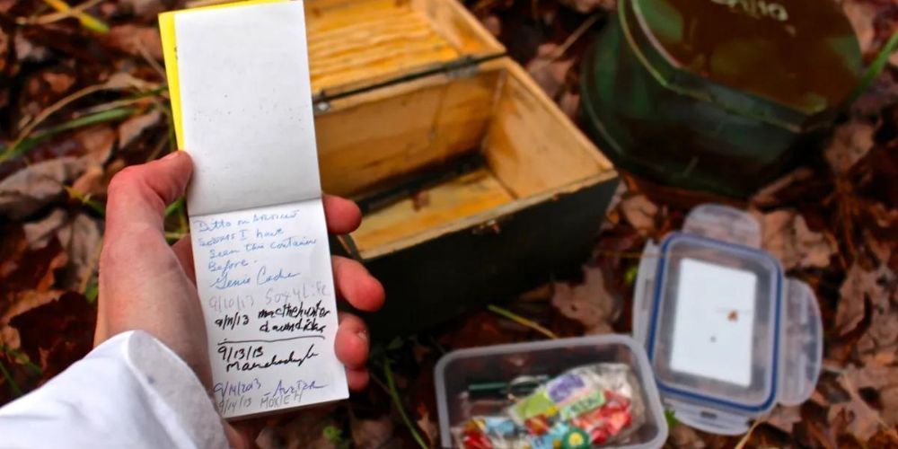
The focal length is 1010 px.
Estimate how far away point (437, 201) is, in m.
0.860
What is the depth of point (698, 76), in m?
0.774
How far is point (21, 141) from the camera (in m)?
0.846
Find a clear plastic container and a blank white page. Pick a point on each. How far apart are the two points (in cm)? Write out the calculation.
Clear plastic container: at (725, 323), depth ≈ 82.4 cm
Blank white page: at (714, 322), depth ≈ 82.5 cm
Offset in the image plane ≈ 0.9 cm
Depth offset = 82.5 − 82.4 = 0.1 cm
Distance = √(offset in the image plane² + depth offset²) = √(0.9² + 0.1²) = 0.9 cm
